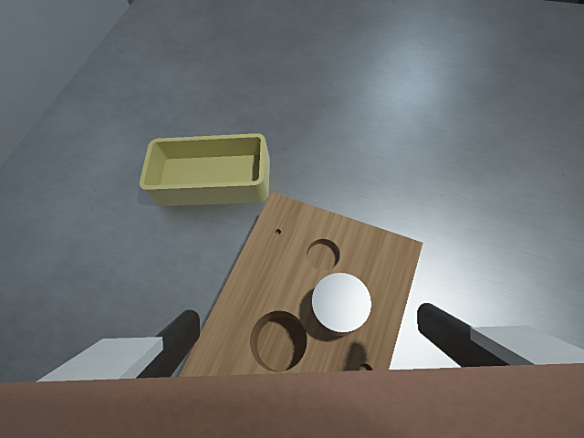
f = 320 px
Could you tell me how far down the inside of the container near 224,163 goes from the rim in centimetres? 2.9 cm
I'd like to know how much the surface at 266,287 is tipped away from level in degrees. 0°
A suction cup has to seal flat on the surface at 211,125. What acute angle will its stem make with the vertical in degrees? 0°
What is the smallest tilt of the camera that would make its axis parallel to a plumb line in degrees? 26°
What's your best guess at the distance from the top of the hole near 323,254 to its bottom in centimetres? 1.0 cm
